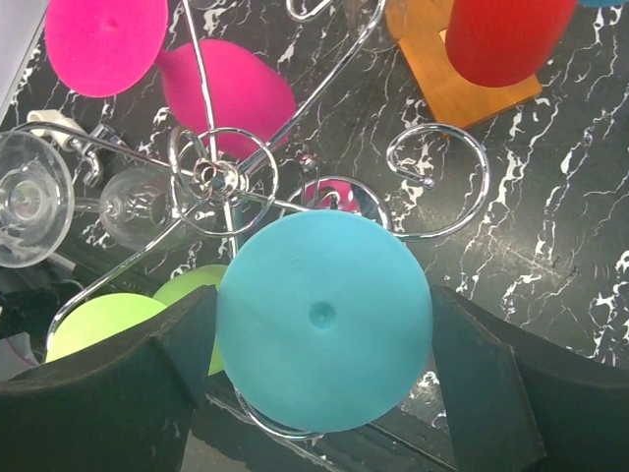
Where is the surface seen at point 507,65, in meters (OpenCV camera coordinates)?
(0.136, -0.120, 0.295)

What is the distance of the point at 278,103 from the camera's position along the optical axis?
0.332m

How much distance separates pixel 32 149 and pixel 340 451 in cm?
44.9

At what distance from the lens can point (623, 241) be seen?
45.4cm

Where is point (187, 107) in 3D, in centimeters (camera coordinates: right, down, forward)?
(-8.6, -8.7, 29.1)

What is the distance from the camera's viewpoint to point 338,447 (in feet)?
1.659

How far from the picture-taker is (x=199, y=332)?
124mm

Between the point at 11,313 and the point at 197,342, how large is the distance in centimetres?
45.5

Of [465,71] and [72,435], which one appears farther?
[465,71]

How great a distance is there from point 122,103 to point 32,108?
5.97 inches

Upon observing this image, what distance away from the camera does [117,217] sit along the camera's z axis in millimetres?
303

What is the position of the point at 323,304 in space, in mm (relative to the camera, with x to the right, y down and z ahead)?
(3, 23, 144)

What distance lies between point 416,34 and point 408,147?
0.442ft

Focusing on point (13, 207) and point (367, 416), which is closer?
point (367, 416)

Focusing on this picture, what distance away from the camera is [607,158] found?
1.526ft

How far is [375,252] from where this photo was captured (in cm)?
14.2

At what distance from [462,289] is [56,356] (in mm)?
411

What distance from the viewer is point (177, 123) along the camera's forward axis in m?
0.591

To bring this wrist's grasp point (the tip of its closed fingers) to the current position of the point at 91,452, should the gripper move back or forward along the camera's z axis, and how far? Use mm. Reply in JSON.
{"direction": "back", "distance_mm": 80}

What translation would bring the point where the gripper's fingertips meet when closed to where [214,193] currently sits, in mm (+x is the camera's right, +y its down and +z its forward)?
(-52, -41, 59)

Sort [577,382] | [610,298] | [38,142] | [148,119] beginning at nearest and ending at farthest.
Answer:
1. [577,382]
2. [38,142]
3. [610,298]
4. [148,119]

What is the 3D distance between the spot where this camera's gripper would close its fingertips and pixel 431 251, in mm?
377

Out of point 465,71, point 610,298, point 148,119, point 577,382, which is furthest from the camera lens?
point 148,119

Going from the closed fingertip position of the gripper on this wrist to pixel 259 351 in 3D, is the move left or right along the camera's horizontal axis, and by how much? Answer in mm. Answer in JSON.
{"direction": "left", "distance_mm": 22}

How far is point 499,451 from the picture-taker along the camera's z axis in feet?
0.281

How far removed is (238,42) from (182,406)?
0.566 meters

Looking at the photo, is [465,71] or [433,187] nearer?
[465,71]
